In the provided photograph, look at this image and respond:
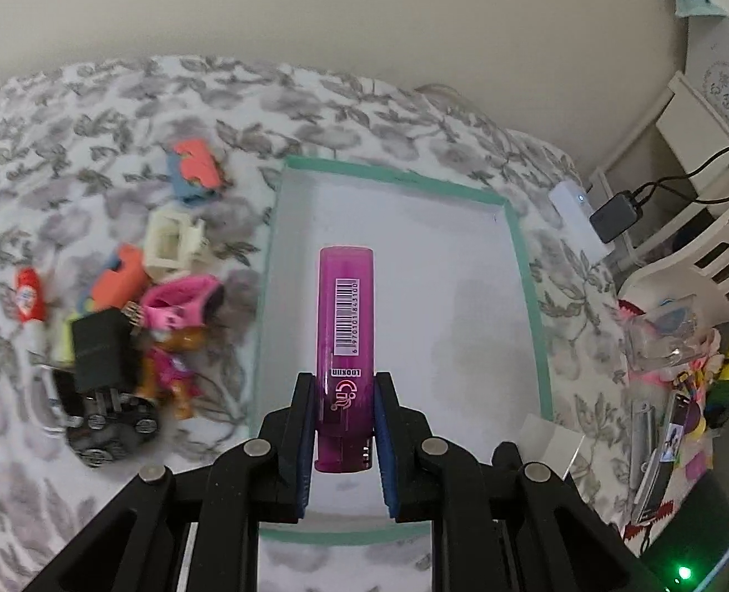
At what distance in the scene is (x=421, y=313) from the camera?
0.275m

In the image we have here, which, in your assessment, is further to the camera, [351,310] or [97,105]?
[97,105]

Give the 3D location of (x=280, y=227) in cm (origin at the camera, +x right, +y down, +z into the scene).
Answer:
(-7.0, -5.7, 27.4)

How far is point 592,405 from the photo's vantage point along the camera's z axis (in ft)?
0.947

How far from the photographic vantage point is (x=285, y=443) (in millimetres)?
79

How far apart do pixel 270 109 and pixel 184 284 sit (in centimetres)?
23.8

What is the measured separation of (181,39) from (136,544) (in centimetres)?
58.4

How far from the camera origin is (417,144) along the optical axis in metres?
0.368

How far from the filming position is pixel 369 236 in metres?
0.293

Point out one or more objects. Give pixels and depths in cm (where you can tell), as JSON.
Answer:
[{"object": "small orange bottle", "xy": [29, 295]}, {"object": "white charger", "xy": [580, 219], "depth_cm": 37.2}, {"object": "magenta highlighter pen", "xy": [345, 337], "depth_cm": 11.5}, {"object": "pink toy", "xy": [181, 303]}, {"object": "toy car", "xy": [111, 428], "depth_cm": 15.5}, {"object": "black charger", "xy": [99, 353], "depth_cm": 16.0}]

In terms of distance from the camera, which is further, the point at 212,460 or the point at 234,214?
the point at 234,214

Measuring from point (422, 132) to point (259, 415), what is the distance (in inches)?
14.02

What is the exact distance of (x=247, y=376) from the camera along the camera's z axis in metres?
0.224

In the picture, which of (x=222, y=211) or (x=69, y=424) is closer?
(x=69, y=424)

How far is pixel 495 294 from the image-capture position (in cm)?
30.3

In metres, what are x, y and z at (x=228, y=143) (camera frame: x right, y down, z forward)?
(-0.135, -0.155, 0.301)

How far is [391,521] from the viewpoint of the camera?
20.4 cm

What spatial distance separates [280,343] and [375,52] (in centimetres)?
42.0
